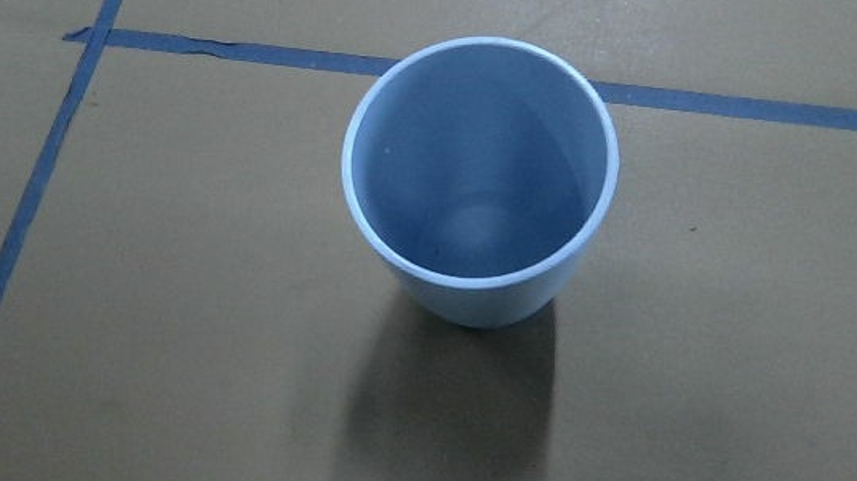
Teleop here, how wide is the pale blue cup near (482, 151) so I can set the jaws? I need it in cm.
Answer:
Somewhere near 7.9 centimetres.
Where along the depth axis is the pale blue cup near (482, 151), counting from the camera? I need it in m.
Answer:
I'd estimate 0.278 metres.
